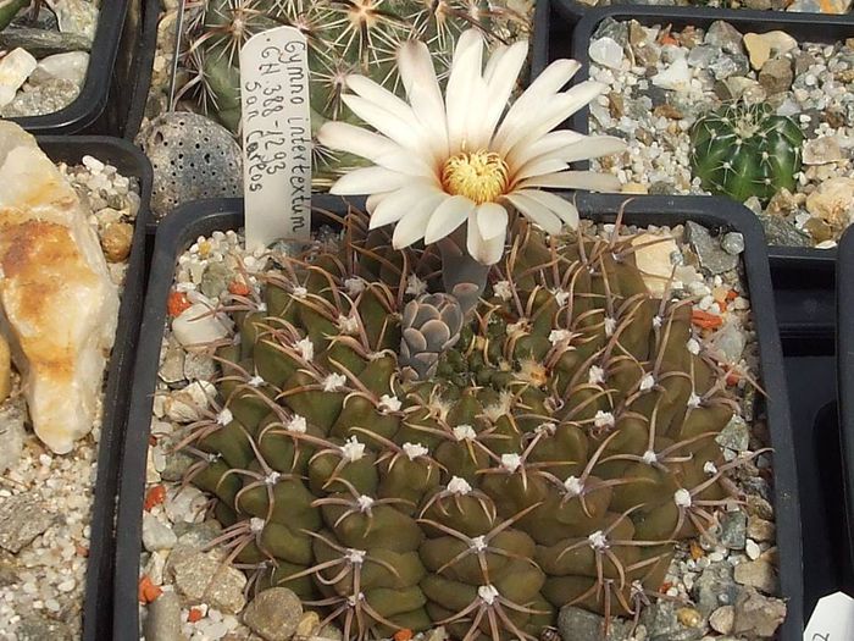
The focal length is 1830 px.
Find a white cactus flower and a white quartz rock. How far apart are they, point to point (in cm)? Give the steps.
White cactus flower: at (469, 147), depth ≈ 29.7 cm
White quartz rock: at (62, 67), depth ≈ 41.1 cm
Offset across the image ≈ 9.3 cm
Depth offset = 41.1 - 29.7 = 11.4 cm
Distance = sqrt(offset across the image^2 + depth offset^2) = sqrt(9.3^2 + 11.4^2) = 14.7 cm
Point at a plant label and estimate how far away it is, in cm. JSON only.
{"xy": [275, 137], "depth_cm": 33.7}
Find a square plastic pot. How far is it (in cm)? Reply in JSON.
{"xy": [115, 374], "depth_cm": 34.6}
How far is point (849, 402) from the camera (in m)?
0.34
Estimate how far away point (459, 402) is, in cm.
30.1
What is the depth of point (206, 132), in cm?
39.0
